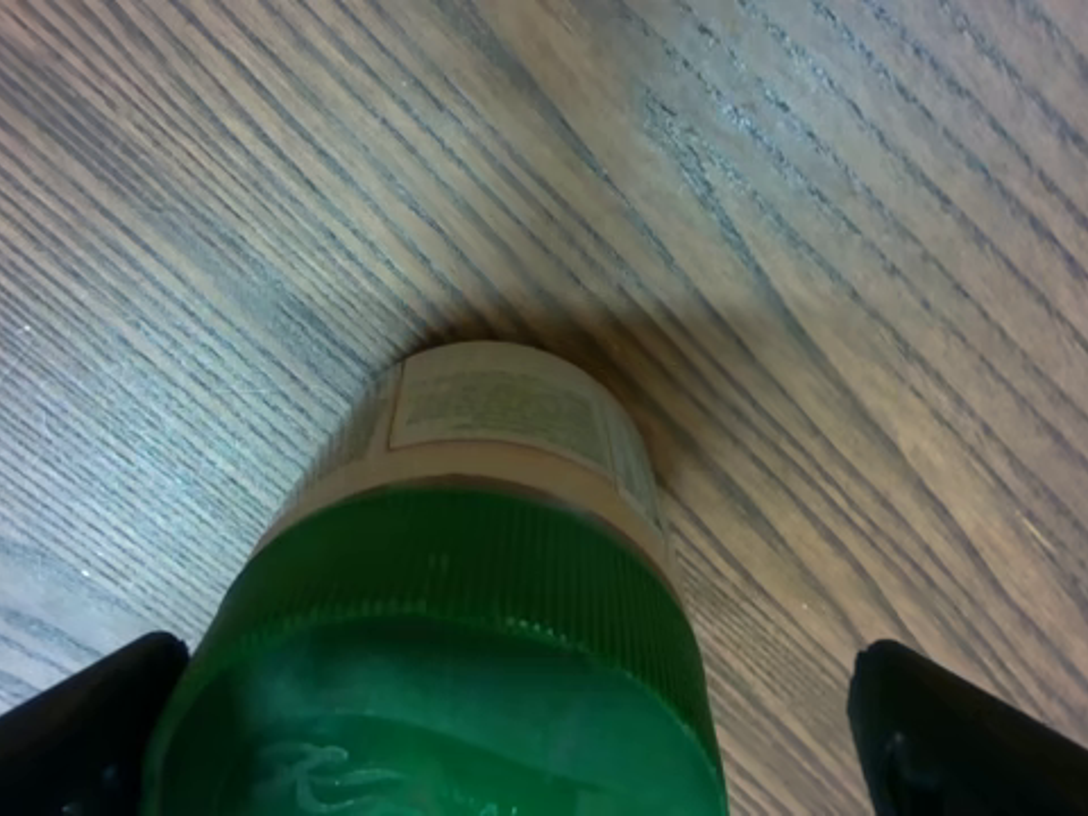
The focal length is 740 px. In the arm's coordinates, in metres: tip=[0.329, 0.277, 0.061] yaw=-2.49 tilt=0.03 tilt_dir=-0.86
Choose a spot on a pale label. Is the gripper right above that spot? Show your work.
Pale label: at (502, 409)
Going straight down, the gripper lands at: (526, 675)
Error right in the image ≈ -0.005 m
Error up in the image ≈ 0.024 m
Image right, in the arm's axes = (cos(yaw), sin(yaw)) = (cos(-2.49), sin(-2.49)) = (-0.795, -0.606)
Image up, in the arm's axes = (-sin(yaw), cos(yaw)) = (0.606, -0.795)
Move = error right × image right + error up × image up = -0.005 × (-0.795, -0.606) + 0.024 × (0.606, -0.795) = (0.019, -0.016) m
Target = tip + move = (0.329, 0.277) + (0.019, -0.016) = (0.348, 0.261) m
Distance to move = √(0.019² + (-0.016)²) = 0.025 m
Lined up (within 0.02 m)? 0.025 ≥ 0.02, so no
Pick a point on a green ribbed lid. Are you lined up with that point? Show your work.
Green ribbed lid: at (459, 658)
Going straight down, the gripper lands at: (526, 675)
Error right in the image ≈ -0.007 m
Error up in the image ≈ 0.018 m
Image right, in the arm's axes = (cos(yaw), sin(yaw)) = (cos(-2.49), sin(-2.49)) = (-0.795, -0.606)
Image up, in the arm's axes = (-sin(yaw), cos(yaw)) = (0.606, -0.795)
Move = error right × image right + error up × image up = -0.007 × (-0.795, -0.606) + 0.018 × (0.606, -0.795) = (0.016, -0.010) m
Target = tip + move = (0.329, 0.277) + (0.016, -0.010) = (0.345, 0.267) m
Distance to move = √(0.016² + (-0.010)²) = 0.019 m
Lined up (within 0.02 m)? 0.019 < 0.02, so yes
